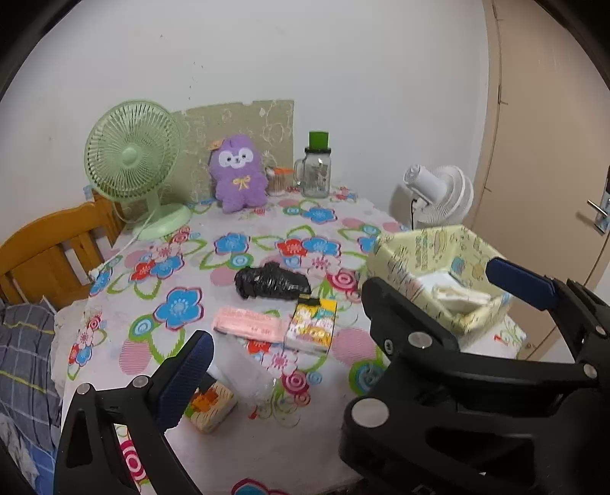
### What's the range from the camera to the spot at (207, 268), in cm? Return JSON.
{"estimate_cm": 38.9}

### Estimate the distance from the camera to the spot at (447, 99). Report lengths in cm. Return JSON.
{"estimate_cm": 71.1}

### Find the distance between the spot at (256, 137) and the camera. Report lengths in cm. Return JSON.
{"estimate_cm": 60.9}

### How far would I have to move to get from the spot at (447, 99) to the spot at (484, 251) in a straight line, in cm? Return JSON.
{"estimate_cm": 90.6}

### Which one is more in the foreground, the spot at (273, 228) or the spot at (220, 386)? Return JSON.
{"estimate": "spot at (220, 386)"}

